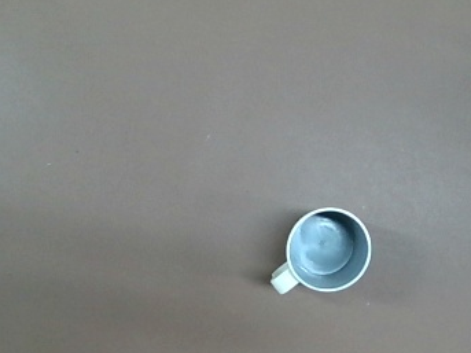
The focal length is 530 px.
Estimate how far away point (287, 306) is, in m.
0.618
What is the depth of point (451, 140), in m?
0.600
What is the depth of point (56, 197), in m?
0.610
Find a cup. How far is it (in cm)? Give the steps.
Pixel: (330, 242)
Endpoints: (286, 251), (371, 248)
Span in the image = √((371 - 286)² + (251 - 248)²) = 85 px
True span ≈ 9.1 cm
Distance from the camera = focal length · true span / span in the image = 530 · 9.1 / 85 = 56.7 cm
